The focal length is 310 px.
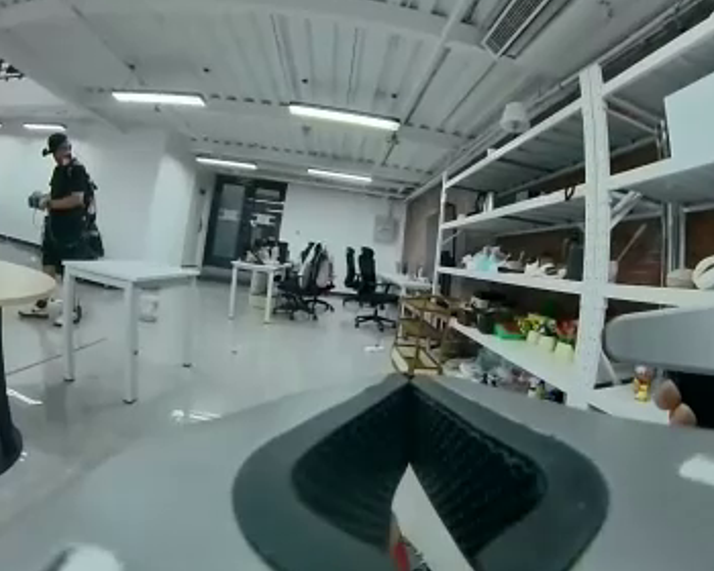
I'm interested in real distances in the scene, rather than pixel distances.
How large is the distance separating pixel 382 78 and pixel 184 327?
2.989 m

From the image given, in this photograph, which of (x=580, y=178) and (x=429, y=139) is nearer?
(x=580, y=178)

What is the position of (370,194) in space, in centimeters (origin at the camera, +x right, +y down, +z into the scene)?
(23.1, -172.8, 570.0)

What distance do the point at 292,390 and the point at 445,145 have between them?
140.08 inches

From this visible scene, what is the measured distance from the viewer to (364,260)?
488.1 cm

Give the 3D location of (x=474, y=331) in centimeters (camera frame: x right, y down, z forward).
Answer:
(81.2, 34.1, 208.1)

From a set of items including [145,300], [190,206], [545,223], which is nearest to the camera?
[545,223]

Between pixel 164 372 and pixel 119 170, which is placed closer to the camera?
pixel 164 372

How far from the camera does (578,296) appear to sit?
5.757 ft

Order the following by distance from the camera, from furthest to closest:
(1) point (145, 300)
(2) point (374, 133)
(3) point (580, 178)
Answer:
(2) point (374, 133) > (1) point (145, 300) > (3) point (580, 178)

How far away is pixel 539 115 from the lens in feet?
7.195

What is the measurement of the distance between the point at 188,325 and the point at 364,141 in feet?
12.071

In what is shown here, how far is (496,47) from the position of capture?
5.243 feet

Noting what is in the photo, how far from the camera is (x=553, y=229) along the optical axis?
2.036m

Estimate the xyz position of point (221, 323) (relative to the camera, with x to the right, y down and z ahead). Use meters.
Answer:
(-1.694, 0.500, 3.833)

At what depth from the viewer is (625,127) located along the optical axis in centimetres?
111.0

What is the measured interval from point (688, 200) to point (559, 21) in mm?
1277

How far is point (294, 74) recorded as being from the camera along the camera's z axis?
111.92 inches

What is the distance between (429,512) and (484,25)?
3086mm

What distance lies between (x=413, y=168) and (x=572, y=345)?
4690 mm

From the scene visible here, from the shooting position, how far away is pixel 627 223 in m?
1.367

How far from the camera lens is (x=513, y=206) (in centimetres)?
162.2
